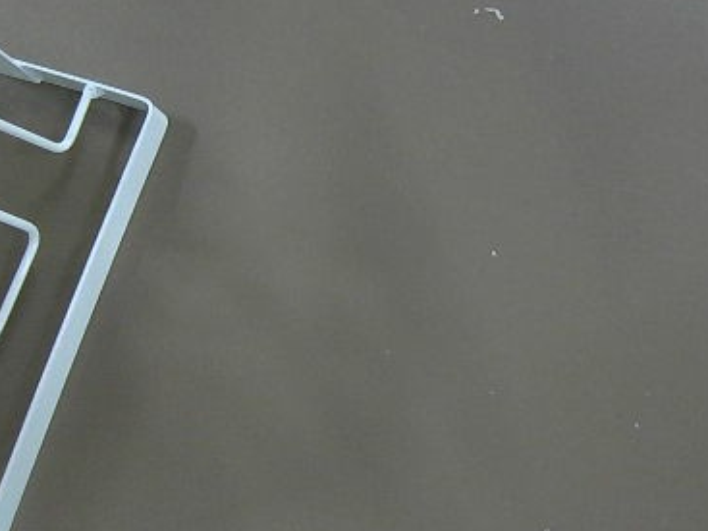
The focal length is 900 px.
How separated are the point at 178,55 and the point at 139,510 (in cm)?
16.7

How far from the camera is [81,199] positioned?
344 millimetres

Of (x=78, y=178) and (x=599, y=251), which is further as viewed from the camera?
(x=78, y=178)

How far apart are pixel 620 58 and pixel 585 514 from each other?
0.161 meters

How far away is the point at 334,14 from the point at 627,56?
11.1cm

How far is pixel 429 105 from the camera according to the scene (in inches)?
12.91

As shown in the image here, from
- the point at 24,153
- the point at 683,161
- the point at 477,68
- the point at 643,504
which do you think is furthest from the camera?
the point at 24,153

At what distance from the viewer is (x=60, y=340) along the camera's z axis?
1.056 ft

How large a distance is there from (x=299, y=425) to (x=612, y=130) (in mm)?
151

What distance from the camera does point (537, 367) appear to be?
0.987 feet

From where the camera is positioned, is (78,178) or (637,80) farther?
(78,178)

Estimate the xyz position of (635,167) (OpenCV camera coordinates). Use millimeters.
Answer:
(99, -35, 309)

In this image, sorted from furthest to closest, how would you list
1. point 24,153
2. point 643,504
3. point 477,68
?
point 24,153 → point 477,68 → point 643,504

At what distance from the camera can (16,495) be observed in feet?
1.057

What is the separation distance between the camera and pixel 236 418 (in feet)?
1.039

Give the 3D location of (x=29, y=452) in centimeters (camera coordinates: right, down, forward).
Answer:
(-11.0, 6.4, 32.3)

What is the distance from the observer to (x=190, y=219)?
1.101 feet

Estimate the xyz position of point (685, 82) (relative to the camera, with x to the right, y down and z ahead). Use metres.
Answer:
(0.119, -0.066, 0.312)

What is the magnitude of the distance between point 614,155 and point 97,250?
0.185 meters

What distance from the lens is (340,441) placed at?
308 millimetres

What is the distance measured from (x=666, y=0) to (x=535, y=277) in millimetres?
115

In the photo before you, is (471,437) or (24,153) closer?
(471,437)

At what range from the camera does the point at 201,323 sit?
1.070ft
